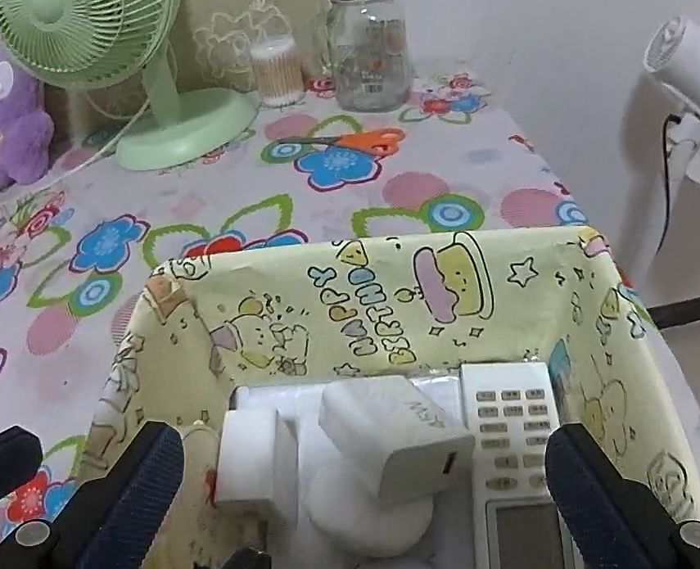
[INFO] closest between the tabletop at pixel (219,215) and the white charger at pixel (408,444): The white charger.
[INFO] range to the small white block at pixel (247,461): 199 millimetres.
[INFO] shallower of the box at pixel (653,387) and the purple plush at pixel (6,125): The box.
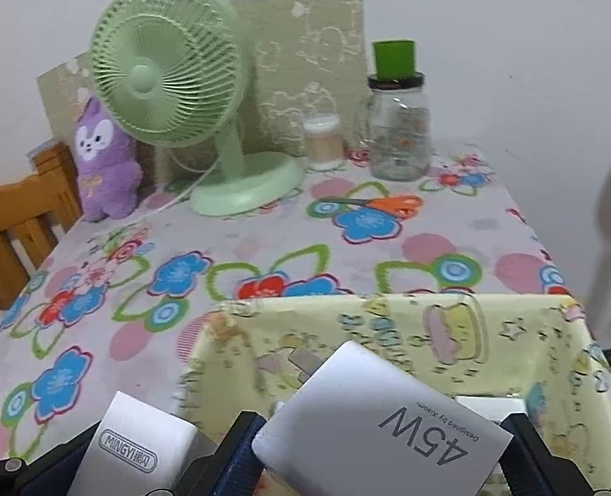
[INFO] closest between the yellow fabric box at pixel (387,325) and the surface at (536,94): The yellow fabric box at pixel (387,325).
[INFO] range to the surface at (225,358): 210 millimetres.
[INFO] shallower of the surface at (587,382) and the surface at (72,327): The surface at (587,382).
